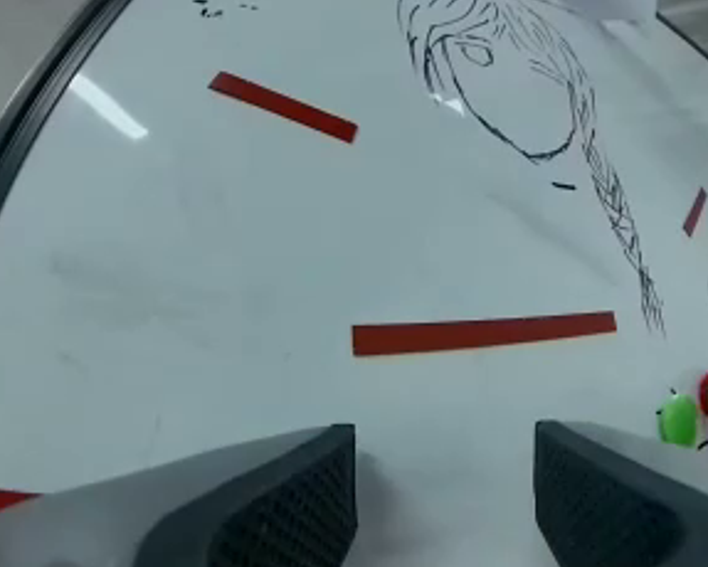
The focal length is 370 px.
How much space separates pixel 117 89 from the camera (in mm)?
133

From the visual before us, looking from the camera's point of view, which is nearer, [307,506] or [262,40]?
[307,506]

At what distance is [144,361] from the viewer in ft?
0.362

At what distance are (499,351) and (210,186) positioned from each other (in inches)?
4.86

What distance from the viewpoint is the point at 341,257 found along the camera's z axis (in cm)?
13.4

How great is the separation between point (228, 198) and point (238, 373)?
60mm

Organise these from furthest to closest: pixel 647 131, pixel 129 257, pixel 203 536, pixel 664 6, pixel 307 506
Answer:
pixel 664 6
pixel 647 131
pixel 129 257
pixel 307 506
pixel 203 536

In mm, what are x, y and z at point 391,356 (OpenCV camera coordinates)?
(12, 25, 127)

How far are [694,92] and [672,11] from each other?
100.40 inches

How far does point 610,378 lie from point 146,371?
0.182 metres

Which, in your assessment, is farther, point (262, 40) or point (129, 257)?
point (262, 40)

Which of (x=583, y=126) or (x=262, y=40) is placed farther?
(x=583, y=126)

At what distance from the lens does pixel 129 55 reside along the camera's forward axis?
5.43 inches

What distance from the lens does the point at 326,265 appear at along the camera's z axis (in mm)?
132

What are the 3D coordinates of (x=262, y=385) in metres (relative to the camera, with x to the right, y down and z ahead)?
(-0.028, 0.031, 0.116)

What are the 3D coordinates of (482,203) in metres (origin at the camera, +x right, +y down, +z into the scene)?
(0.057, -0.036, 0.156)

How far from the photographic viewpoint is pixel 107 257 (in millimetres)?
116

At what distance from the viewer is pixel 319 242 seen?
5.28 inches

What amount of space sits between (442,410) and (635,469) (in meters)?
0.072

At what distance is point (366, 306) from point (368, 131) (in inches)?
3.02

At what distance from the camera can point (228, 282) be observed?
0.403ft

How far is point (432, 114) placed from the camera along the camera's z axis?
0.165 metres

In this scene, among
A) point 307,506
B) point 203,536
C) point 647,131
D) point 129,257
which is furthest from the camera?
point 647,131
